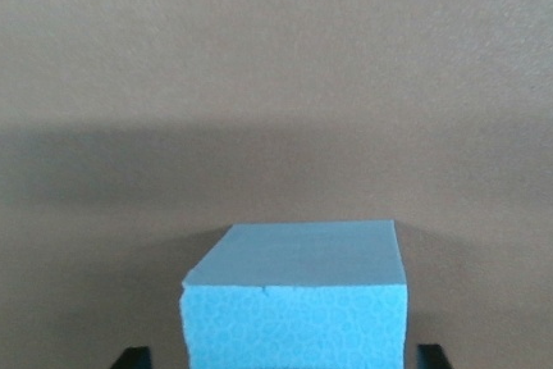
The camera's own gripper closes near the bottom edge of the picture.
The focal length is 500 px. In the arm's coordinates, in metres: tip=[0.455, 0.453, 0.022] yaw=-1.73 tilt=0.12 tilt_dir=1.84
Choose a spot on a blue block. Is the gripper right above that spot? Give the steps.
Blue block: pixel (293, 308)
Where the gripper would land: (285, 361)
Gap right in the image ~ 0.009 m
Gap up in the image ~ 0.037 m
Image right, in the arm's axes = (cos(yaw), sin(yaw)) = (cos(-1.73), sin(-1.73)) = (-0.159, -0.987)
Image up, in the arm's axes = (-sin(yaw), cos(yaw)) = (0.987, -0.159)
Move = gap right * image right + gap up * image up = 0.009 * (-0.159, -0.987) + 0.037 * (0.987, -0.159) = (0.035, -0.015) m
New position = tip + move = (0.455, 0.453) + (0.035, -0.015) = (0.490, 0.438) m
Length of the move = sqrt(0.035**2 + (-0.015)**2) = 0.038 m
Lined up (within 0.02 m)? 0.038 >= 0.02, so no
